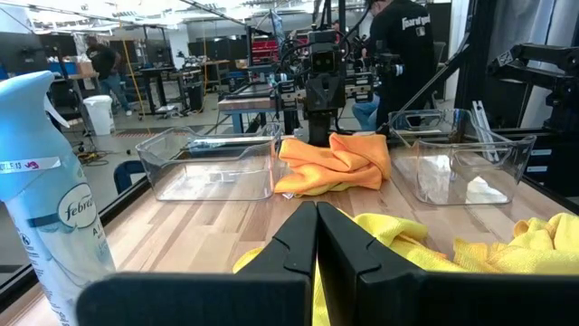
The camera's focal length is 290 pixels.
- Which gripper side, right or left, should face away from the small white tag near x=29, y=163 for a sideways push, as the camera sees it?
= right
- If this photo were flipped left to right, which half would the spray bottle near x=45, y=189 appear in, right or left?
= right
